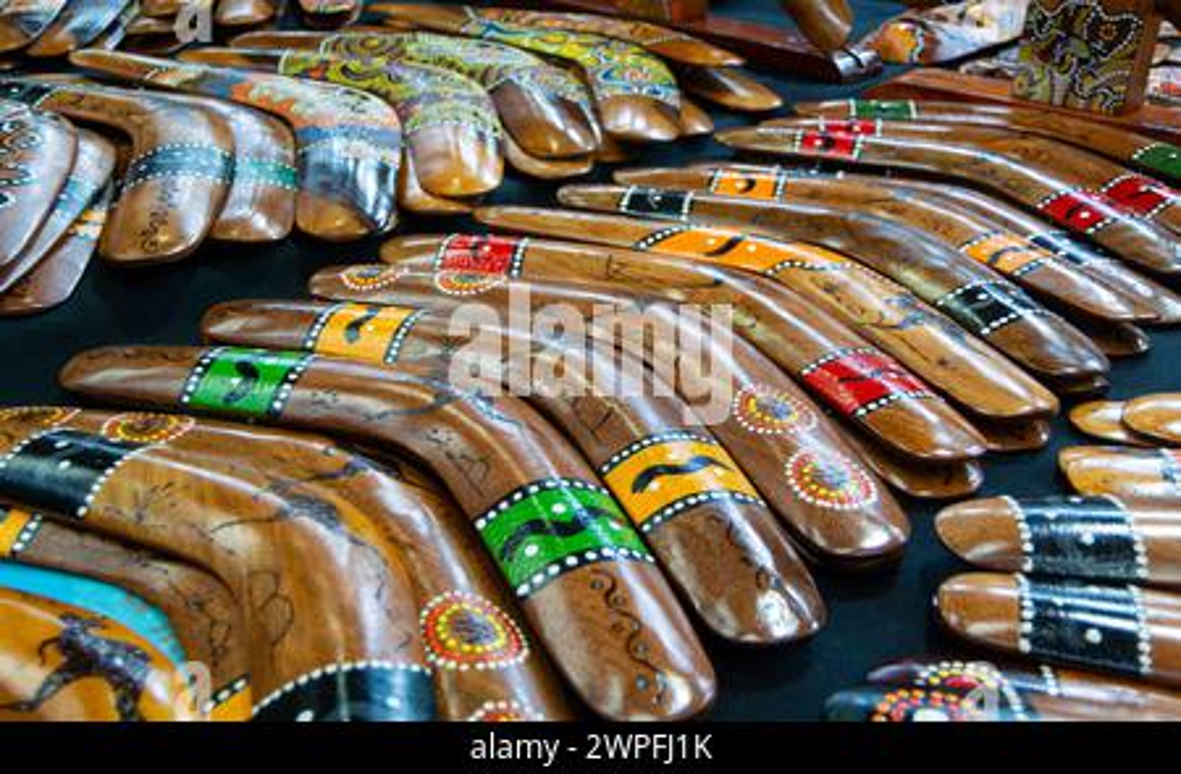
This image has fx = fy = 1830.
Question: please estimate depth for the carved wooden souvenir near (489, 497)
(a) 29.5 inches
(b) 18.9 inches
Answer: a

